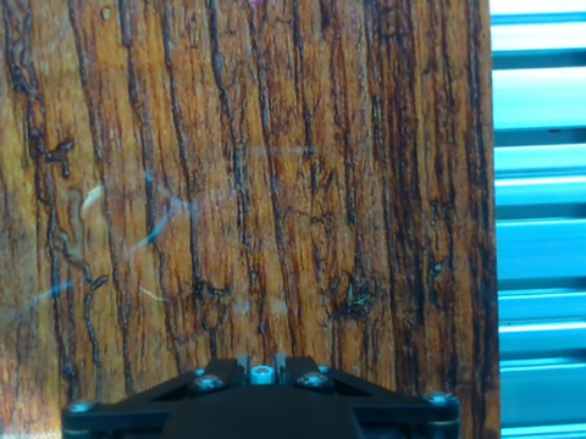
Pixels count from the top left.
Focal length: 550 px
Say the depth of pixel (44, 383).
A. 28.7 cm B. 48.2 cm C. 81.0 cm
A.
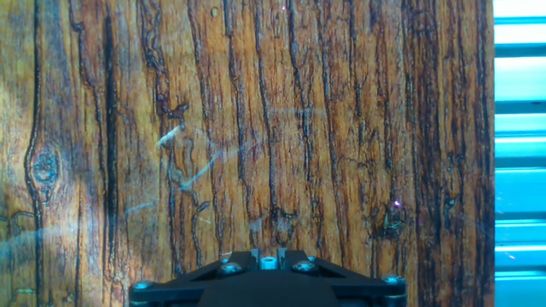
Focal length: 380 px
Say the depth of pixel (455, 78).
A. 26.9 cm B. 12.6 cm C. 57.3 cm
A.
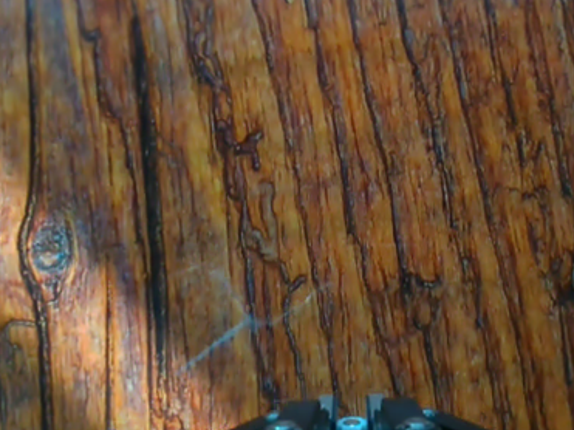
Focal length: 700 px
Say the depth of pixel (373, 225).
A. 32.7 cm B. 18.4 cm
A.
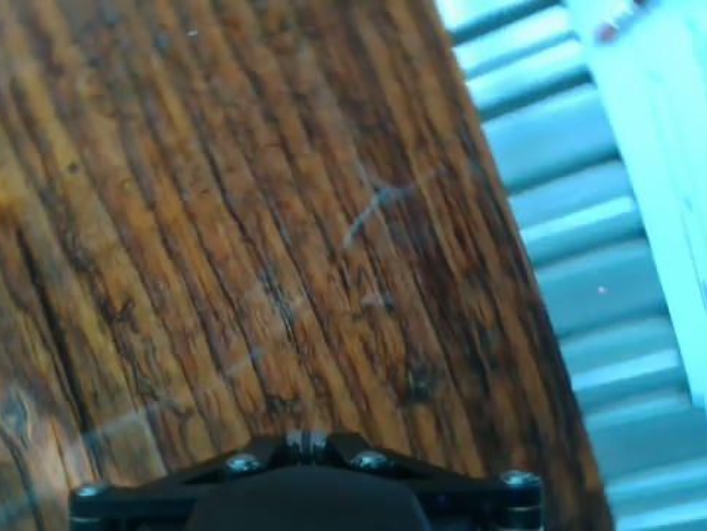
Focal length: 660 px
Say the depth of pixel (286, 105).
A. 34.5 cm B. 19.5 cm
A.
